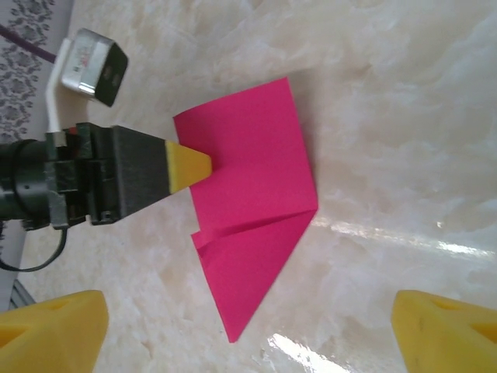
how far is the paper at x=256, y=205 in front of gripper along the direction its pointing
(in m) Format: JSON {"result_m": 0.138}
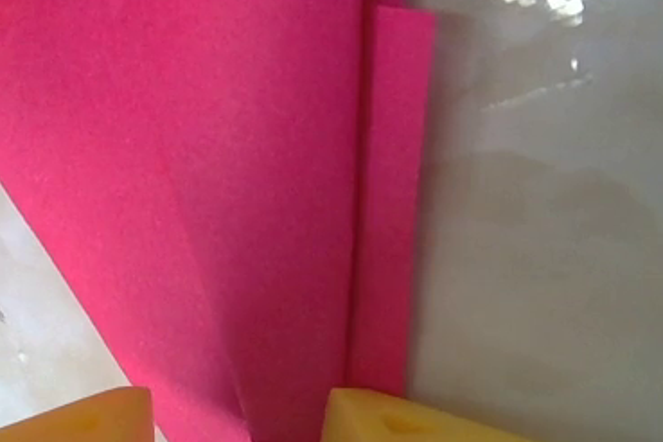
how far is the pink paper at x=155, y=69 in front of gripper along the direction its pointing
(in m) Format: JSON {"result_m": 0.023}
